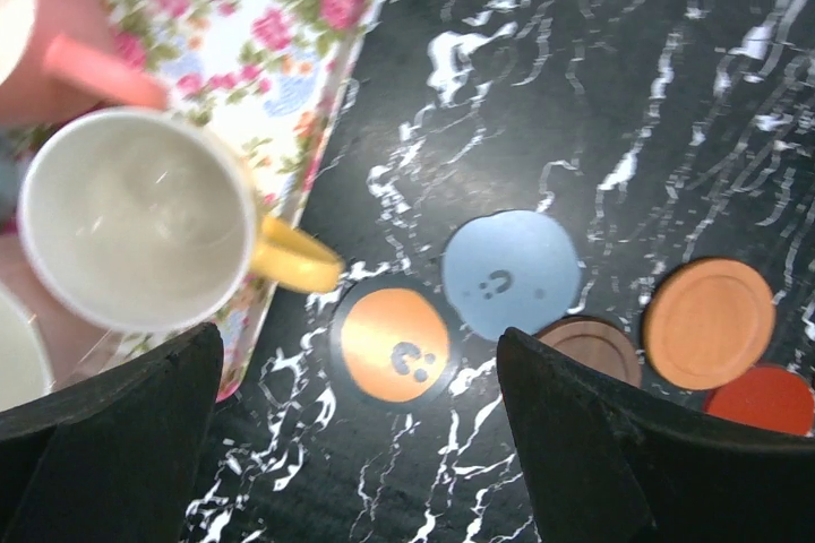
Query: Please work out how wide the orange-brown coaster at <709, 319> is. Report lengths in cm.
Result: My estimate is 9.0 cm.
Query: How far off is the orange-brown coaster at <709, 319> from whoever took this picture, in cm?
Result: Looks like 31.9 cm.
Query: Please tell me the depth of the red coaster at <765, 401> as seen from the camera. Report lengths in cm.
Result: Approximately 34.1 cm.
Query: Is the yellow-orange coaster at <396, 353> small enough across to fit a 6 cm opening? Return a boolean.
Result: False
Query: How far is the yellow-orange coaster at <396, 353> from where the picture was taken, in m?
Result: The camera is 0.307 m from the yellow-orange coaster at <396, 353>.
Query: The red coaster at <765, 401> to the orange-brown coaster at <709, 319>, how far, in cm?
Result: The distance is about 8.5 cm.
